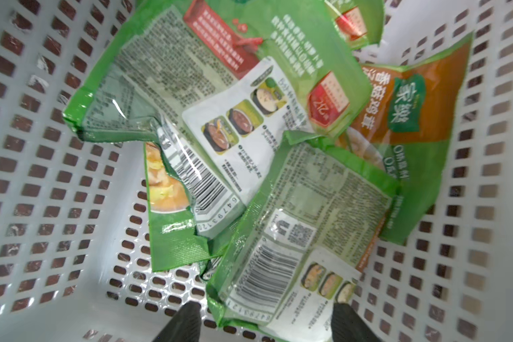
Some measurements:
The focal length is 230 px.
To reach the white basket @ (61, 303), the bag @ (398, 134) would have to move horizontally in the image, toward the left.
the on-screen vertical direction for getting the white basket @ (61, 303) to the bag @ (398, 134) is up
